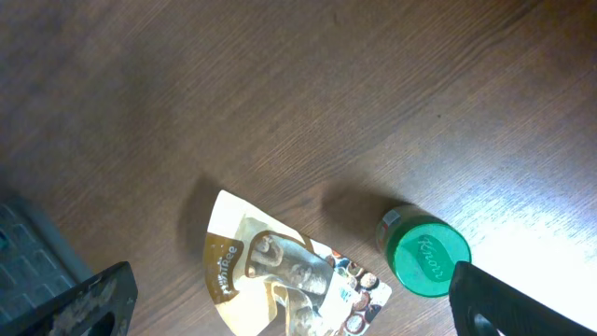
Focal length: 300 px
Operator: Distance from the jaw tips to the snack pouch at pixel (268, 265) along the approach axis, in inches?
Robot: About 7 in along the axis.
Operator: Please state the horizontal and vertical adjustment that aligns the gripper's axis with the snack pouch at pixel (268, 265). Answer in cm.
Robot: It's 3 cm left and 15 cm down.
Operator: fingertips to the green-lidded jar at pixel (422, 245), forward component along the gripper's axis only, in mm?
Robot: 133 mm along the approach axis.
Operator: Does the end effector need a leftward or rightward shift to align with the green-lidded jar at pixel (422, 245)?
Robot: Should be right.
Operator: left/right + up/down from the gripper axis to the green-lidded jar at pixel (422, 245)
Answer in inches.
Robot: Shift 4 in right and 4 in down.
